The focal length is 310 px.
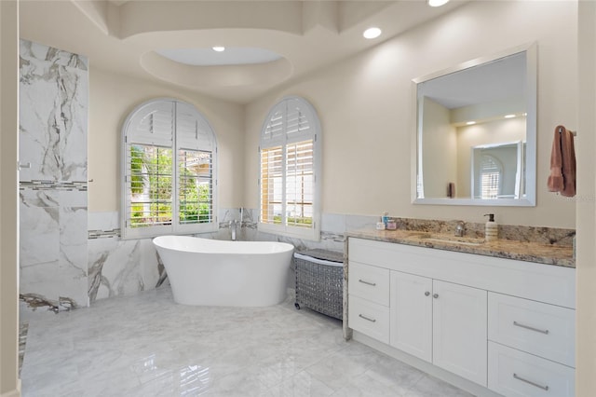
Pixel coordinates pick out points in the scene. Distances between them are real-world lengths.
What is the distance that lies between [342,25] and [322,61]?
61 cm

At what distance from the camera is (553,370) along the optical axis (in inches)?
60.4

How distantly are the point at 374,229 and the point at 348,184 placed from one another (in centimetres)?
63

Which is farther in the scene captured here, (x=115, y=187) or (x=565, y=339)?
(x=115, y=187)

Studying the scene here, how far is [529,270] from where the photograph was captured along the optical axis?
5.29 feet

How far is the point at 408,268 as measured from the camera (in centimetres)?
214

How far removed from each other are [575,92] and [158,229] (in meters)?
4.21

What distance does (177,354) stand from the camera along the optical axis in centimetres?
232

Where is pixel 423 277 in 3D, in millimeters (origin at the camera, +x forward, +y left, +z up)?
(2055, -837, -526)

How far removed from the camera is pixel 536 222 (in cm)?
200

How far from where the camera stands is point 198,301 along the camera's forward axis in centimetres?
336

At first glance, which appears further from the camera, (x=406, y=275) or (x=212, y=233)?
(x=212, y=233)

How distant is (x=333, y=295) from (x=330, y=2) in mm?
2631

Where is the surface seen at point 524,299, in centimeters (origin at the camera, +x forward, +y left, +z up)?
(162, -120, -53)

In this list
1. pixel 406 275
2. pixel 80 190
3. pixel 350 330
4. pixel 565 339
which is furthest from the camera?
pixel 80 190

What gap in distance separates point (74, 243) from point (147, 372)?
76.3 inches

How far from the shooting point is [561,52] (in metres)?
1.92

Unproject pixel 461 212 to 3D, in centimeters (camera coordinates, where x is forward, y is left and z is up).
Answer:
(238, -127, -10)

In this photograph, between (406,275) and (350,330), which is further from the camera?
(350,330)

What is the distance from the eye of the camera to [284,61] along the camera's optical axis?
3.78 meters

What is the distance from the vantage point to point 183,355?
2309 mm

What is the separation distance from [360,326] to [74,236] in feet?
10.0

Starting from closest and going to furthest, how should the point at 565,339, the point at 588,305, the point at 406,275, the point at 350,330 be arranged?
1. the point at 588,305
2. the point at 565,339
3. the point at 406,275
4. the point at 350,330
